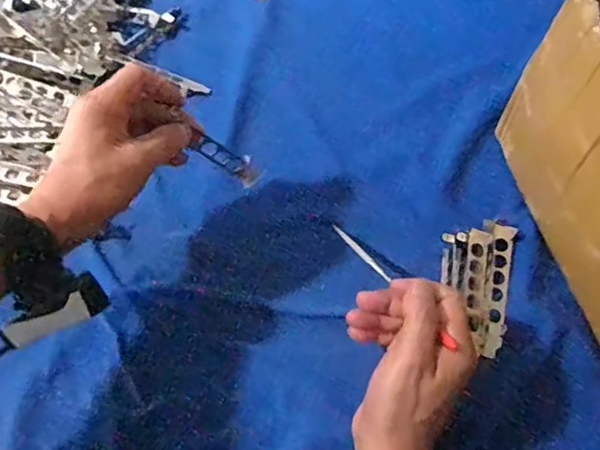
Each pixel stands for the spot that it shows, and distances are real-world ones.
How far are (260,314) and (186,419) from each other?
0.335ft

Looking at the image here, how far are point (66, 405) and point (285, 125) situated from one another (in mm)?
334

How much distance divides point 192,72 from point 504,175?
1.128 feet

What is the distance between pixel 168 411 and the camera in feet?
1.52

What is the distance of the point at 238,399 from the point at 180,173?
22.7 cm

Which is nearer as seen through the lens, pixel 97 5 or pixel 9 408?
pixel 9 408

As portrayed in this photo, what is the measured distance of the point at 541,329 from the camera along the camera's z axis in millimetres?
486

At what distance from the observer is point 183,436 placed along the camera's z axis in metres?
0.46

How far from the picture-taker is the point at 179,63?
2.095ft

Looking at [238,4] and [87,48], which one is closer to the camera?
[87,48]

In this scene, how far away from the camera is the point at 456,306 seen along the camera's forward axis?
409 mm

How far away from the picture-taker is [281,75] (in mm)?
641

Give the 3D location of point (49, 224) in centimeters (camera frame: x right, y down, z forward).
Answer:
(-16.7, 0.0, 38.7)

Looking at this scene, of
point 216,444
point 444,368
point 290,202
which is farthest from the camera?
point 290,202

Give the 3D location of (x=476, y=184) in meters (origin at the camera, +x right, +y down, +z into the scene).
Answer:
(0.168, -0.038, 0.555)

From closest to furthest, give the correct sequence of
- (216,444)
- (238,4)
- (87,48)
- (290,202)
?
(216,444), (290,202), (87,48), (238,4)

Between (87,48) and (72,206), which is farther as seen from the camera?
(87,48)

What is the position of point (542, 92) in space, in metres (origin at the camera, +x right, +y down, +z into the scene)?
(0.194, -0.106, 0.465)

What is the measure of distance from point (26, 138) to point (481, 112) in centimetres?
45.1

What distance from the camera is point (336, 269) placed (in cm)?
51.9

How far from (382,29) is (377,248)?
0.28m

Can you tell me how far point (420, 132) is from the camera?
0.59 m

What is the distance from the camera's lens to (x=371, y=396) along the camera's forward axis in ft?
1.26
